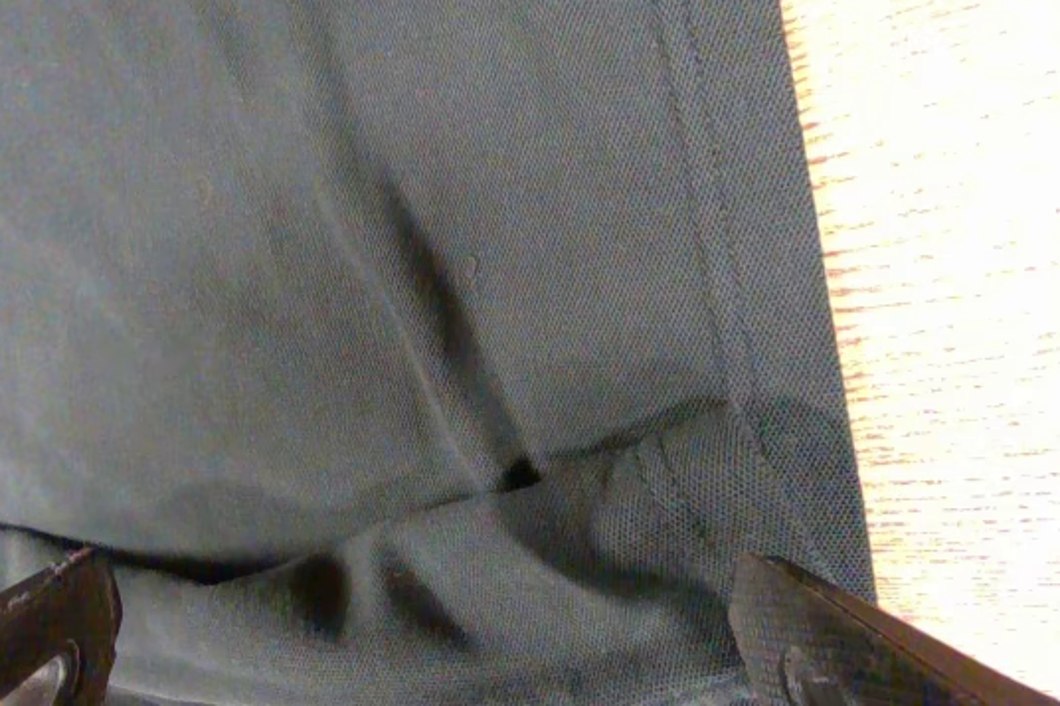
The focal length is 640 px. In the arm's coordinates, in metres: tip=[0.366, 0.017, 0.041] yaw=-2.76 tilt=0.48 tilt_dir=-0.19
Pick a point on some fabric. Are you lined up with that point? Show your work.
Fabric: at (321, 303)
Spot straight below the gripper: (534, 471)
Gap right in the image ~ -0.056 m
Gap up in the image ~ 0.034 m
Image right, in the arm's axes = (cos(yaw), sin(yaw)) = (cos(-2.76), sin(-2.76)) = (-0.928, -0.372)
Image up, in the arm's axes = (-sin(yaw), cos(yaw)) = (0.372, -0.928)
Move = gap right * image right + gap up * image up = -0.056 * (-0.928, -0.372) + 0.034 * (0.372, -0.928) = (0.065, -0.011) m
Goal = tip + move = (0.366, 0.017) + (0.065, -0.011) = (0.431, 0.006) m
Length of the move = sqrt(0.065**2 + (-0.011)**2) = 0.066 m
Lined up (within 0.02 m)? 0.066 >= 0.02, so no
